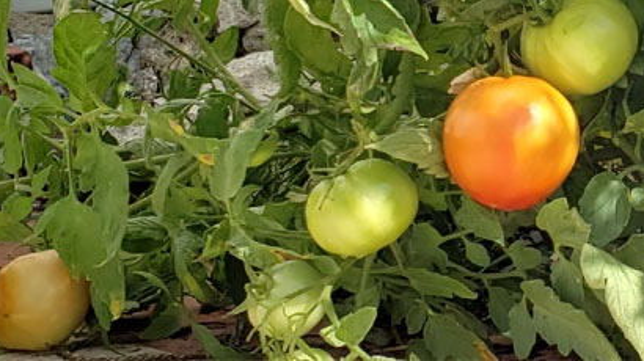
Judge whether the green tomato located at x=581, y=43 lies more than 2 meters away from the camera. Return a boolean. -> false
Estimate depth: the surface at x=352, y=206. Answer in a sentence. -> The surface at x=352, y=206 lies at roughly 1.170 meters from the camera.
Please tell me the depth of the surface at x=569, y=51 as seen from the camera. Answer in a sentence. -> The surface at x=569, y=51 lies at roughly 1.151 meters from the camera.
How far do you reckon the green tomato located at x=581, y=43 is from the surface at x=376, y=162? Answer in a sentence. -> A straight line from the green tomato located at x=581, y=43 to the surface at x=376, y=162 would be 0.138 meters long.
